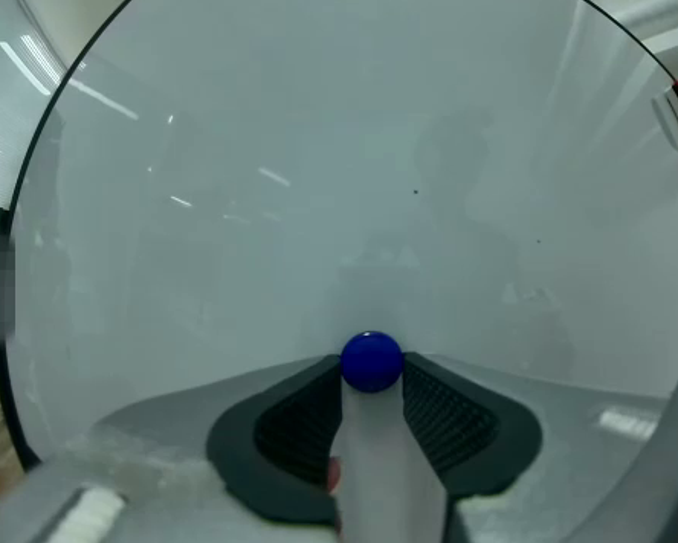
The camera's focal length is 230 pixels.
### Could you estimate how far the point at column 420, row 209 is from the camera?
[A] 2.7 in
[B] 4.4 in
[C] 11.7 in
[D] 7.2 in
[B]

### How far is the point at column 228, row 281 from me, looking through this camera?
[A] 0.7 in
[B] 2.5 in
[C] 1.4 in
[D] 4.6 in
[D]

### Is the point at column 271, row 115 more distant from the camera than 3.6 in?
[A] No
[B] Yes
[B]

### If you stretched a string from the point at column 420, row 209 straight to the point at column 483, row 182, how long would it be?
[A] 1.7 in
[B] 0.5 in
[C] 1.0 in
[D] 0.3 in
[A]

